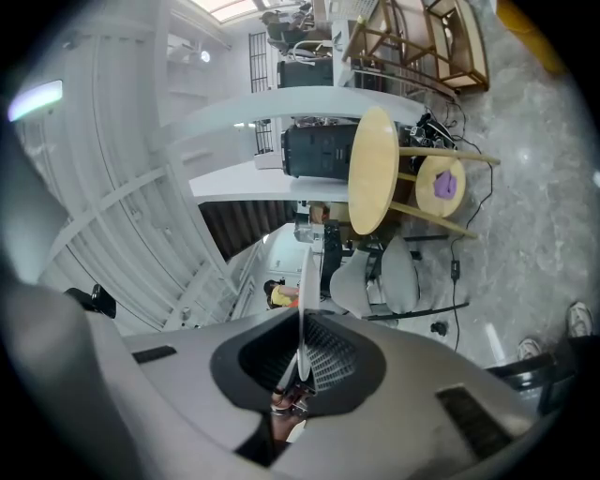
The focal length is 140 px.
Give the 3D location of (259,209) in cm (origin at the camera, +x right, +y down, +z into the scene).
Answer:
(-85.0, -53.6, 282.7)

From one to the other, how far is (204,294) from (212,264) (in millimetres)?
574

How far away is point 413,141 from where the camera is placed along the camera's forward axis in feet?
2.22

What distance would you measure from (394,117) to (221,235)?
2.77m

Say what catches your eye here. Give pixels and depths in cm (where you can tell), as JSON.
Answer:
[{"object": "plate", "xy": [303, 364]}, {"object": "round table", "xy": [372, 169], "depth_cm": 48.4}]

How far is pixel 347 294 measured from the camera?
0.93m

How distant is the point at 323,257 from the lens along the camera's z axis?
108.0cm

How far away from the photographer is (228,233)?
2.49 meters

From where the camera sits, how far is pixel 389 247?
0.79 metres

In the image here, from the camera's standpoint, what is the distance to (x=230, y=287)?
8.419ft

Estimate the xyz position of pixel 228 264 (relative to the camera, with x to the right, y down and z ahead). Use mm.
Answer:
(-1376, 557, 2505)

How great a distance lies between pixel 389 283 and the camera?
73.7 cm

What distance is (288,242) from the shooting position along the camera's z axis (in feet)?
15.48

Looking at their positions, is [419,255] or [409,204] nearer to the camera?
[419,255]

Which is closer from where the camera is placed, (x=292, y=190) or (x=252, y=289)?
(x=292, y=190)

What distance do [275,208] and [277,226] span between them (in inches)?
18.34

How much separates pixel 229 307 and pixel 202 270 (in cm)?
131.7

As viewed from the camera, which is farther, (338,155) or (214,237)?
(214,237)
